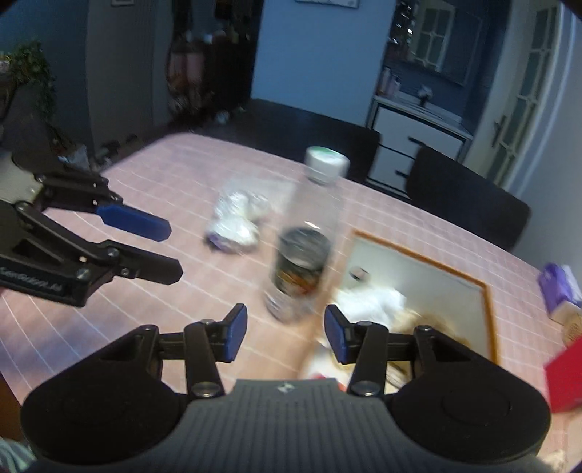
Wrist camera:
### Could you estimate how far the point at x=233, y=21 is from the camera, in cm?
273.0 cm

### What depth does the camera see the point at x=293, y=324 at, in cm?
35.8 cm

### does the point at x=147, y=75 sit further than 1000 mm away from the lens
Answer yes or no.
yes

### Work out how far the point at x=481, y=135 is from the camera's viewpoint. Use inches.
55.3 in

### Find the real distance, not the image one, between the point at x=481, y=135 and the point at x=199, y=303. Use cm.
199.9 cm

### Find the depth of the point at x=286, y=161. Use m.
0.715 m

